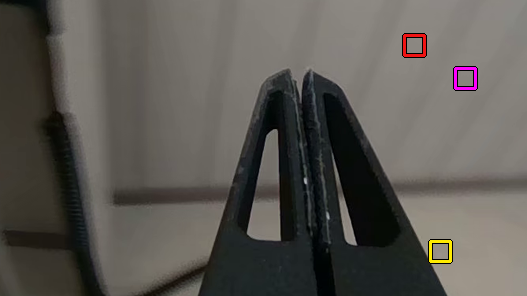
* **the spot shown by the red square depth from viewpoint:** 30 inches
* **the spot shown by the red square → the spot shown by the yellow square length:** 16 inches
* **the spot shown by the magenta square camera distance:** 33 inches
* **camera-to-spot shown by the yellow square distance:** 38 inches
